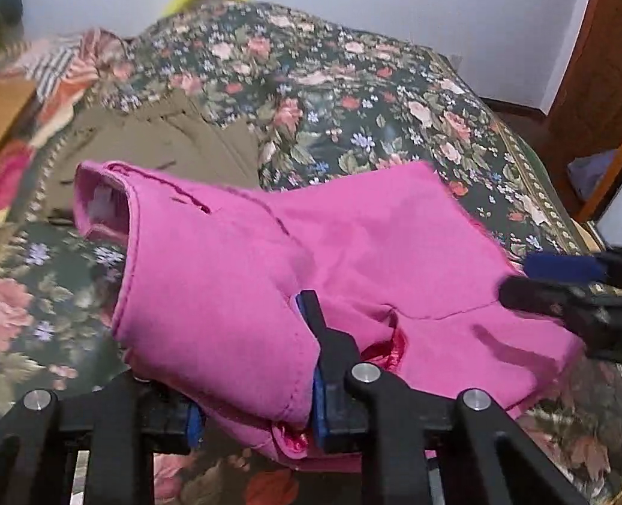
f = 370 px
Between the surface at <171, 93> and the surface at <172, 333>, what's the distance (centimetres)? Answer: 42.0 centimetres
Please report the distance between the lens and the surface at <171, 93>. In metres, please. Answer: 0.404 metres
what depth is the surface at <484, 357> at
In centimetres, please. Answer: 17.8 centimetres
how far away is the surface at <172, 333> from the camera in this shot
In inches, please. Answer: 2.8 inches
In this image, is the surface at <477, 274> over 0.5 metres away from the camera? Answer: no
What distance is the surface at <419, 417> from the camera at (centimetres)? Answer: 7.6 centimetres
